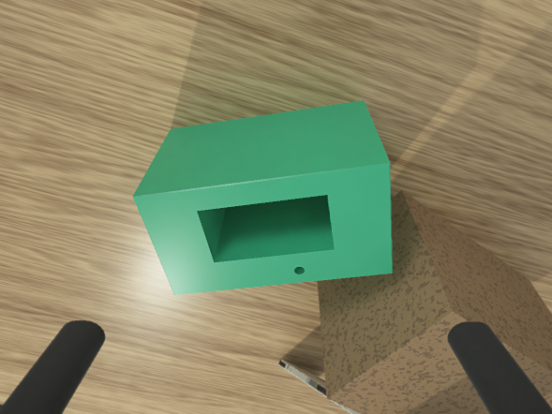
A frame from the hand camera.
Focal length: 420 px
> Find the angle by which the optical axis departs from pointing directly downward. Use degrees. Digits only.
35
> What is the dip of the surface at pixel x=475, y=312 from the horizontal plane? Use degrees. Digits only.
90
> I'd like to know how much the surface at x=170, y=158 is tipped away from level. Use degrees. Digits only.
90
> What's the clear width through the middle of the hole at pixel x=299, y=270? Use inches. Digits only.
0.2
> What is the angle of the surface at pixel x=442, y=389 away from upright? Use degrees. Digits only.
90
